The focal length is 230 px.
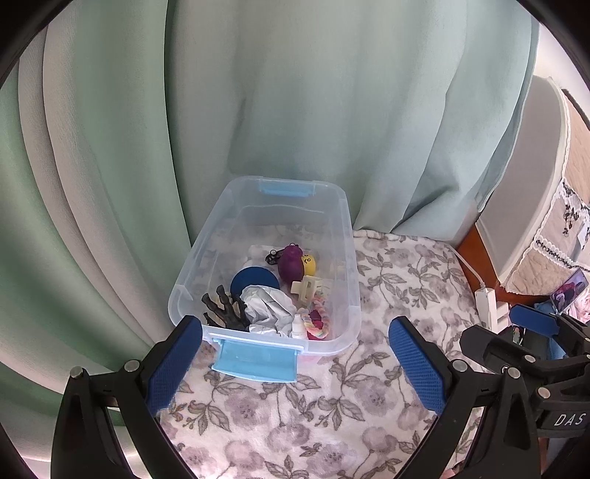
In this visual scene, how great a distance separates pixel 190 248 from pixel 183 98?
27.2 centimetres

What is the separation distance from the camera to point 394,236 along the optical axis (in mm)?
544

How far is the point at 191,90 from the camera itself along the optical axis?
9.43 inches

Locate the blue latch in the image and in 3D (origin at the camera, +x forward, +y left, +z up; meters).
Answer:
(258, 359), at (0.214, 0.035, -0.111)

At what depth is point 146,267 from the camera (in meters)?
0.30

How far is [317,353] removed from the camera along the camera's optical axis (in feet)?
0.64

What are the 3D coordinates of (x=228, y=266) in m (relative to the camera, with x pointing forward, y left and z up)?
(0.429, 0.126, -0.026)

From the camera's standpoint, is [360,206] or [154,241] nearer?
[154,241]

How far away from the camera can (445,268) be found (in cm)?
48.1

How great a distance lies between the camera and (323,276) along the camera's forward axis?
0.42 metres

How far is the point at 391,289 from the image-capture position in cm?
43.4

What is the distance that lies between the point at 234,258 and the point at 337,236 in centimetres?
22.4

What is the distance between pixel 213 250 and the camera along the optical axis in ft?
1.03

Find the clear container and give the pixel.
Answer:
(350, 280)

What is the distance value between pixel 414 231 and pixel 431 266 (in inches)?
4.07

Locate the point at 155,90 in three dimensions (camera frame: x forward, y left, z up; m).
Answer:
(0.183, 0.167, 0.198)

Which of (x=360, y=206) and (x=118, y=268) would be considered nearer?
(x=118, y=268)

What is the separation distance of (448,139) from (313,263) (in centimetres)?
34.2

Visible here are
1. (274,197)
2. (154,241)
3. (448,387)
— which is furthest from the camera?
(274,197)

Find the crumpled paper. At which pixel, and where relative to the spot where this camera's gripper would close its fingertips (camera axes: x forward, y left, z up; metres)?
(266, 306), offset (0.150, 0.034, -0.033)
